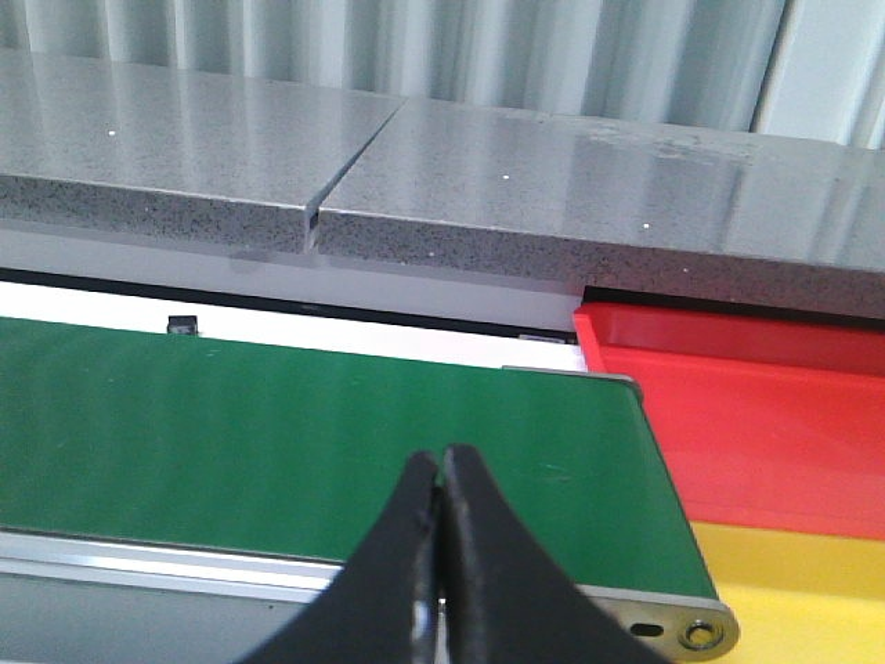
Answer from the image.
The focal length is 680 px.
Suppose two grippers wait at opposite side edges of the image. Which one, right or left, has the longer reach to the yellow tray at (804, 594)?
left
Suppose the image is mirrored so that its left and right trade places. Is the green conveyor belt at (195, 441) then on the left or right side?
right
